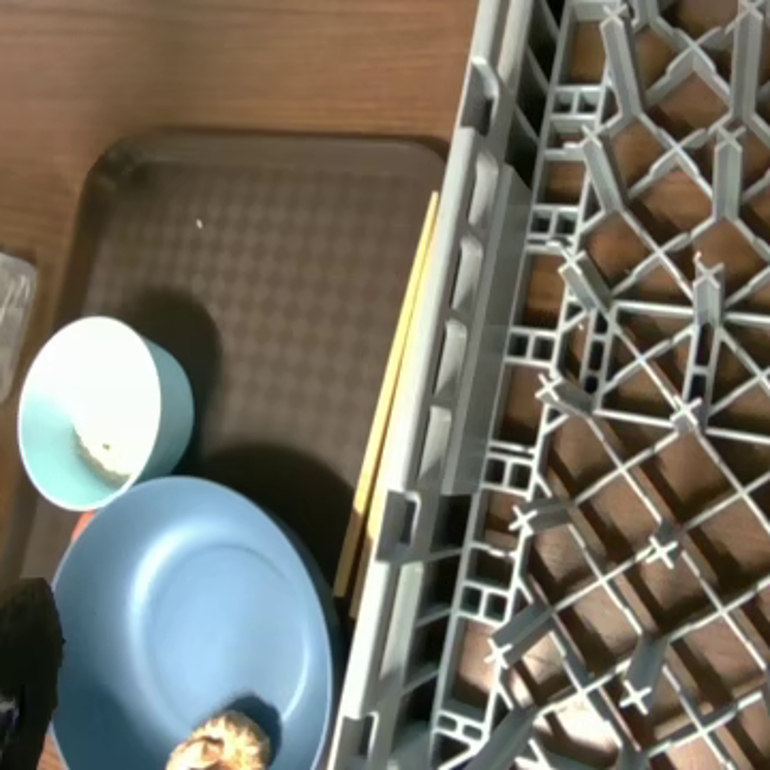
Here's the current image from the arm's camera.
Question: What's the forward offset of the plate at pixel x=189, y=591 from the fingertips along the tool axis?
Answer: 0.266 m.

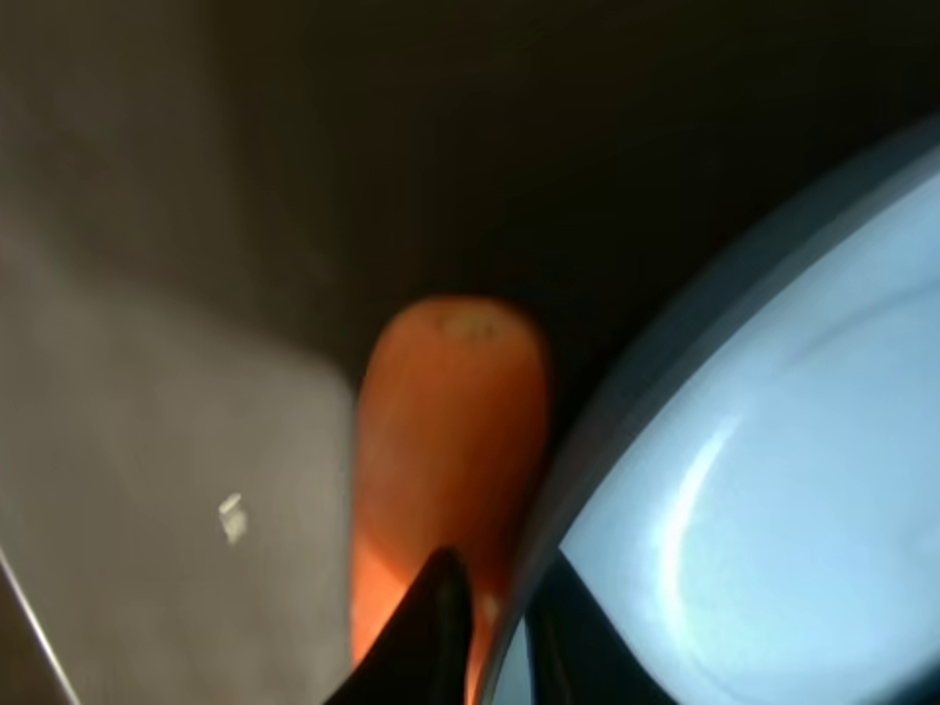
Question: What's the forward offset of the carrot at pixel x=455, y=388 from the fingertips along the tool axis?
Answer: 0.013 m.

